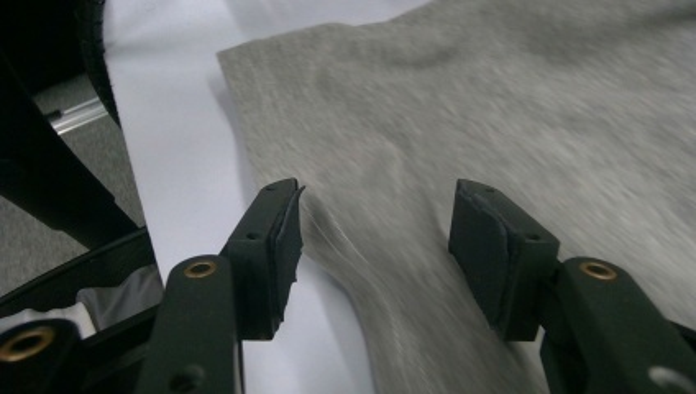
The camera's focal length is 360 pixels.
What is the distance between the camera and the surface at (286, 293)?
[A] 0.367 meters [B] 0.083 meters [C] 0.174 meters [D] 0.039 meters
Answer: [B]
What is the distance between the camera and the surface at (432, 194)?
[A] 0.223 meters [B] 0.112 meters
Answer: [B]
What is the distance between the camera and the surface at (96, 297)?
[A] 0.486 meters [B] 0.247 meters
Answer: [B]
